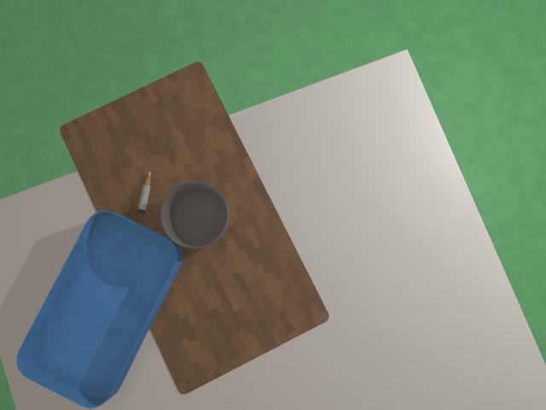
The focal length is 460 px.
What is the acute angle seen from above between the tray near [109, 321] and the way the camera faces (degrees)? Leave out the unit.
25
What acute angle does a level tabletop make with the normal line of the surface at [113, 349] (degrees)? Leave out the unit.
90
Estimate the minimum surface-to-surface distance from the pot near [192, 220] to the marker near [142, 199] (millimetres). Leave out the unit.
62
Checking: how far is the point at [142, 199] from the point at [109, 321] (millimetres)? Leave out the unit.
282
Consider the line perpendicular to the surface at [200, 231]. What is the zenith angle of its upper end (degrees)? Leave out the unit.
0
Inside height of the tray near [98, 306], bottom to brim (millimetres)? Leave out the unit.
59
